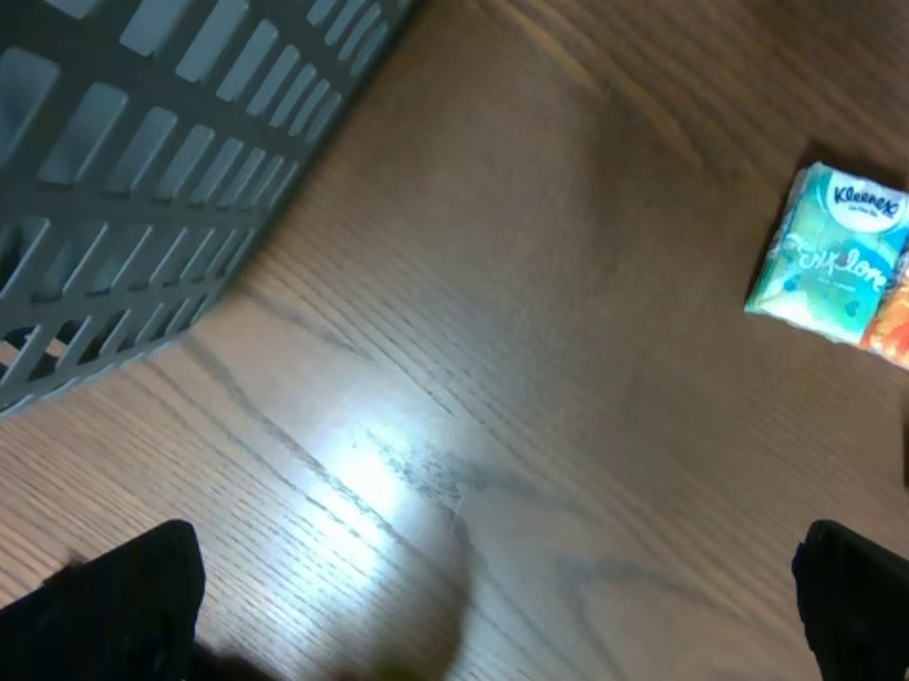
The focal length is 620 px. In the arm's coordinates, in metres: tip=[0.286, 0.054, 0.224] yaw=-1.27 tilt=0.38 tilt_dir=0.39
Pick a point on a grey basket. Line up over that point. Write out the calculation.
Grey basket: at (106, 125)
Spot straight below the gripper: (507, 371)
Offset right in the image ≈ -0.099 m
Offset up in the image ≈ 0.082 m
Image right, in the arm's axes = (cos(yaw), sin(yaw)) = (cos(-1.27), sin(-1.27)) = (0.296, -0.955)
Image up, in the arm's axes = (-sin(yaw), cos(yaw)) = (0.955, 0.296)
Move = offset right × image right + offset up × image up = -0.099 × (0.296, -0.955) + 0.082 × (0.955, 0.296) = (0.049, 0.119) m
Goal = tip + move = (0.286, 0.054) + (0.049, 0.119) = (0.335, 0.173) m
Distance to move = √(0.049² + 0.119²) = 0.129 m
Already lined up (within 0.02 m)? 0.129 ≥ 0.02, so no
